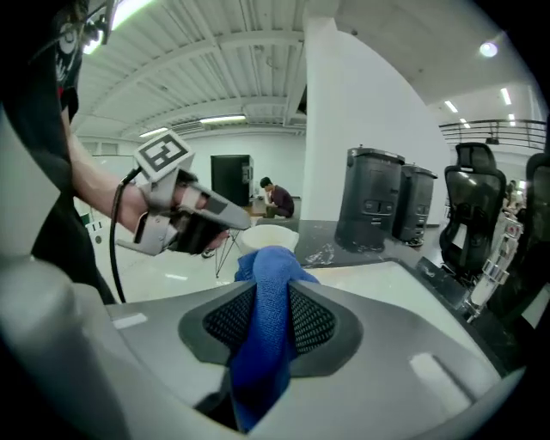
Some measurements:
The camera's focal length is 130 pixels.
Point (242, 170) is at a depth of 1170 millimetres.
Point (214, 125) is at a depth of 3338 millimetres.
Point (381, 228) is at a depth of 1027 millimetres.
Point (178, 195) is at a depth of 144 millimetres.
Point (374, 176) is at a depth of 921 millimetres.
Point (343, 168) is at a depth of 779 millimetres.
